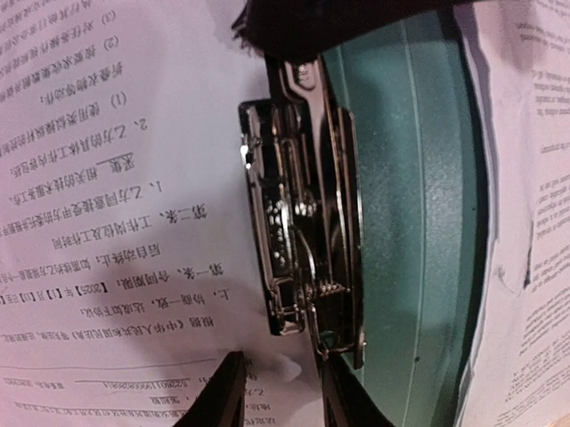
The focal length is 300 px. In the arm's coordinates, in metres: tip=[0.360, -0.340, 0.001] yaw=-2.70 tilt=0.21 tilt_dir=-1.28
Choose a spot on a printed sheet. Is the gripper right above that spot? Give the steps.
Printed sheet: pixel (116, 178)
Going straight down, the gripper lands at: (284, 358)
Gap right in the image ≈ -0.051 m
Gap up in the image ≈ 0.063 m
Image right, in the arm's axes = (cos(yaw), sin(yaw)) = (cos(-2.70), sin(-2.70)) = (-0.904, -0.427)
Image up, in the arm's axes = (-sin(yaw), cos(yaw)) = (0.427, -0.904)
Move = gap right × image right + gap up × image up = -0.051 × (-0.904, -0.427) + 0.063 × (0.427, -0.904) = (0.073, -0.035) m
Goal = tip + move = (0.360, -0.340) + (0.073, -0.035) = (0.433, -0.375) m
Distance to move = √(0.073² + (-0.035)²) = 0.081 m
Lined up (within 0.02 m)? 0.081 ≥ 0.02, so no
